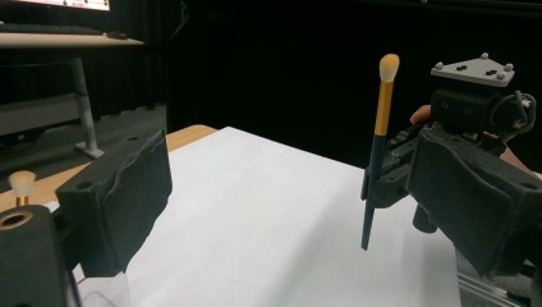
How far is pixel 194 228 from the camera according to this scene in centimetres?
36.6

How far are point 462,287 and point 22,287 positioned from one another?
431mm

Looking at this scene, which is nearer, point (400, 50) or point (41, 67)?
point (400, 50)

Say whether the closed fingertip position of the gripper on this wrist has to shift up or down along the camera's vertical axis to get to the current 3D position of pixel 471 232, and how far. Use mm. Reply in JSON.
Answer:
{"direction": "down", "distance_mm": 25}

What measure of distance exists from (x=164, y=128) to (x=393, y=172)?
230.8cm

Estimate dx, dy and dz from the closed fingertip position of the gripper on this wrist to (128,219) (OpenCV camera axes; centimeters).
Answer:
(-4.3, 2.2, -3.4)

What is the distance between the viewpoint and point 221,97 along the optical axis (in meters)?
1.495

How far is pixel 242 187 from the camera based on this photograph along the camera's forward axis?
464mm

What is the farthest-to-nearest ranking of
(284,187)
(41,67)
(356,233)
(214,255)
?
(41,67)
(284,187)
(356,233)
(214,255)

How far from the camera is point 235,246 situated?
34.7 cm

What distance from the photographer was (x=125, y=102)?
238.7 cm

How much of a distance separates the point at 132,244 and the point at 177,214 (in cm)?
32.9

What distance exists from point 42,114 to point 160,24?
129.5cm

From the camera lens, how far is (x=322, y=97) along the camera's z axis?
1.148 m

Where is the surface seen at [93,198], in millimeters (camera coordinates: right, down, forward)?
(-39, 10, 61)

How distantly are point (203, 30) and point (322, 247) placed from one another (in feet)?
4.333

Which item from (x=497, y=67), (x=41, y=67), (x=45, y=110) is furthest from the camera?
(x=41, y=67)

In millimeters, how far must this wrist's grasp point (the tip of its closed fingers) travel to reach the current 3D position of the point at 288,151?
501

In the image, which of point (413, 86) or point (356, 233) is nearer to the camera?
point (356, 233)

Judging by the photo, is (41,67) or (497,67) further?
(41,67)

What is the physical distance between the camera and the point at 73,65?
4.863ft

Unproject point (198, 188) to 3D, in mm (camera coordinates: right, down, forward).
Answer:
(-116, 56, 447)

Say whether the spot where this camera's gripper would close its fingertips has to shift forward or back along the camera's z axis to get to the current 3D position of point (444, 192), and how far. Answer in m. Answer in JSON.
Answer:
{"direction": "back", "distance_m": 0.027}

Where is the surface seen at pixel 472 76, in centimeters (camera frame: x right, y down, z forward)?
(15.4, -5.9, 21.0)

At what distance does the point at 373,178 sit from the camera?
0.641ft

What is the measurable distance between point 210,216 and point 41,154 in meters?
1.881

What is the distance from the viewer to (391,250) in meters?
0.371
